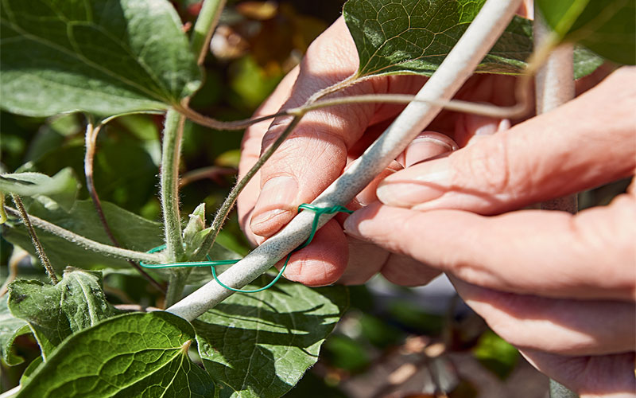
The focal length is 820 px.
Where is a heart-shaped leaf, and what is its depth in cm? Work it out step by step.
Position in the image: (60, 306)
Opposite edges: (13, 314), (105, 298)
Size in pixels = sqrt((105 - 13)^2 + (314 - 298)^2) = 93 px
True size ≈ 2.5 cm
Depth = focal length * true size / size in pixels = 820 * 2.5 / 93 = 22.0 cm
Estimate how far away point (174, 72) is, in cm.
18.4
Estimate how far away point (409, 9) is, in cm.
23.4
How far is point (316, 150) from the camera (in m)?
0.266
